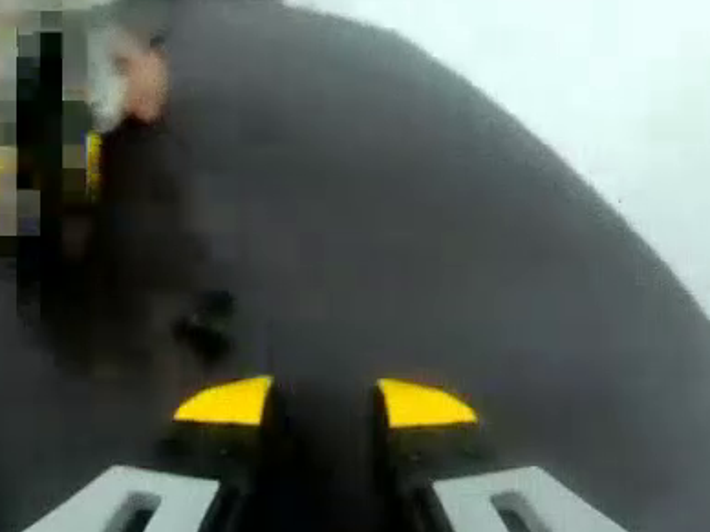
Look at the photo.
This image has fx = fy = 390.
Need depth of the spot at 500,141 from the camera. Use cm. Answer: Estimated at 42.4cm.
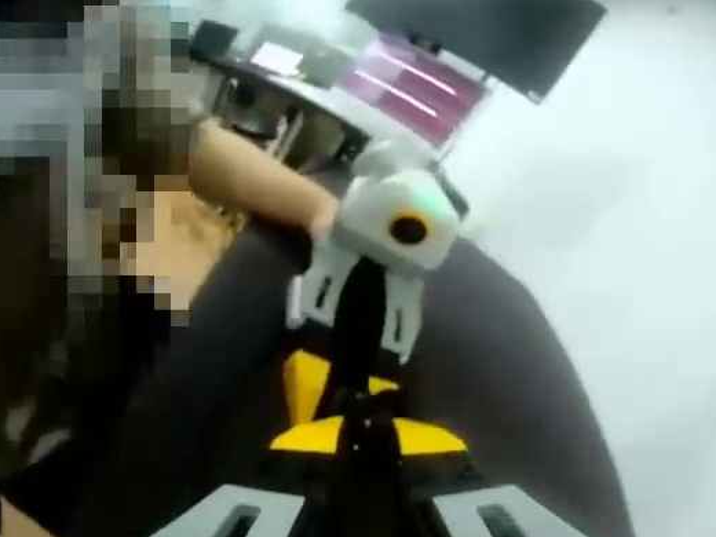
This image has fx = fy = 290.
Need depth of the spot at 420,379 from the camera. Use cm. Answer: Estimated at 23.3cm.
